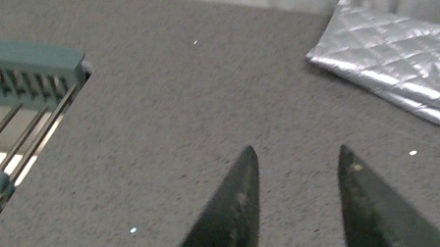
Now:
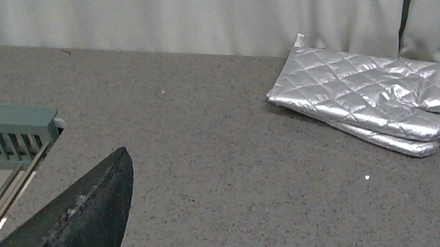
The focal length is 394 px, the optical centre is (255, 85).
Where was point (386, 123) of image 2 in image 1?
[439, 96]
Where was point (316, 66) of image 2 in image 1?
[363, 27]
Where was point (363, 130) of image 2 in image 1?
[412, 102]
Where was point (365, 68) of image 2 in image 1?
[416, 33]
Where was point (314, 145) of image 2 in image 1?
[357, 113]
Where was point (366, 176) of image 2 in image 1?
[412, 152]
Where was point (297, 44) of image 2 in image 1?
[342, 2]
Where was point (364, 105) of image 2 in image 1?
[416, 74]
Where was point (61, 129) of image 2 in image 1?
[88, 74]
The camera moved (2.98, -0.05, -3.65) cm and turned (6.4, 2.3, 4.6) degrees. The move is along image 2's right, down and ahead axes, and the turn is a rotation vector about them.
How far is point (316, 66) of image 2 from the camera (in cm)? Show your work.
Match in image 1: (363, 27)
Lens distortion: small
With the camera's turn undone = (363, 27) rotated by (-6.4, -2.3, -4.6) degrees = (342, 64)
Disparity in x = 342 - 316 = 26 px
Pixels from centre = 342 - 255 = 87 px
Depth = (focal length × move right - pixels from centre × move ahead) / disparity = (394 × 2.98 - 87 × (-3.65)) / 26 = (1174.12 - (-317.55)) / 26 = 1491.67 / 26 = 57.4 cm
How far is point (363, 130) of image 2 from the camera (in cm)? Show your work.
Match in image 1: (412, 102)
Lens distortion: small
With the camera's turn undone = (412, 102) rotated by (-6.4, -2.3, -4.6) degrees = (398, 134)
Disparity in x = 398 - 363 = 35 px
Pixels from centre = 398 - 255 = 143 px
Depth = (focal length × move right - pixels from centre × move ahead) / disparity = (394 × 2.98 - 143 × (-3.65)) / 35 = (1174.12 - (-521.95)) / 35 = 1696.07 / 35 = 48.5 cm
